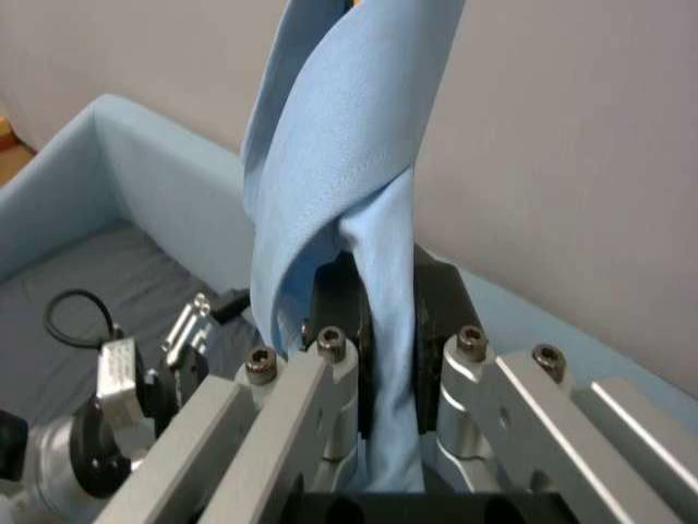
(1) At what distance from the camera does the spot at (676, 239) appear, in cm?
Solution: 52.4
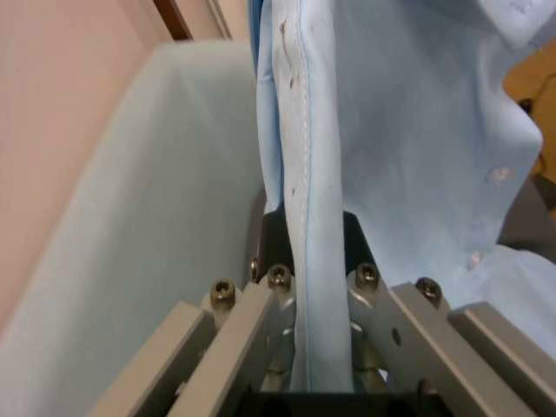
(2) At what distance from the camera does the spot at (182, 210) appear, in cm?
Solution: 58.1
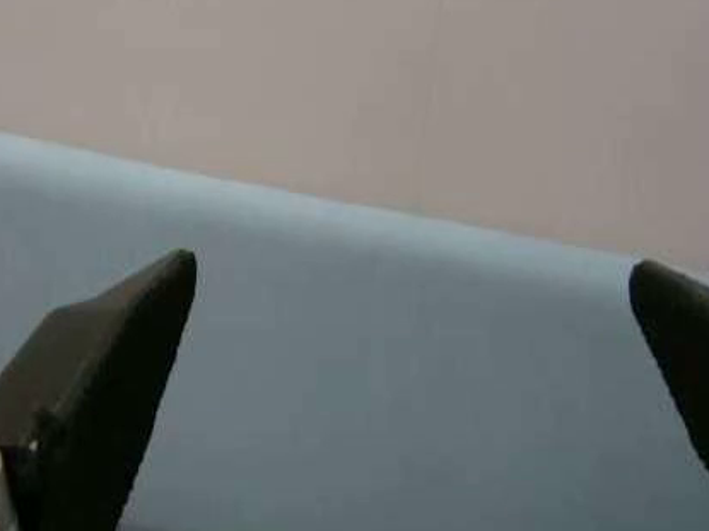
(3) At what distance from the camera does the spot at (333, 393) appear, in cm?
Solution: 43.3
